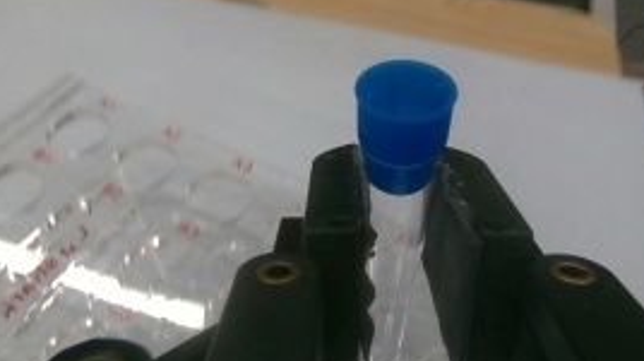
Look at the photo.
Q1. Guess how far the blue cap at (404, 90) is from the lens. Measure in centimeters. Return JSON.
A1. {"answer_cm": 6.9}

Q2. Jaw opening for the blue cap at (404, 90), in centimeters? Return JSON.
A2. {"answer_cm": 1.2}

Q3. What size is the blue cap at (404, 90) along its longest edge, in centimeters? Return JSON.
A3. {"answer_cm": 1.9}

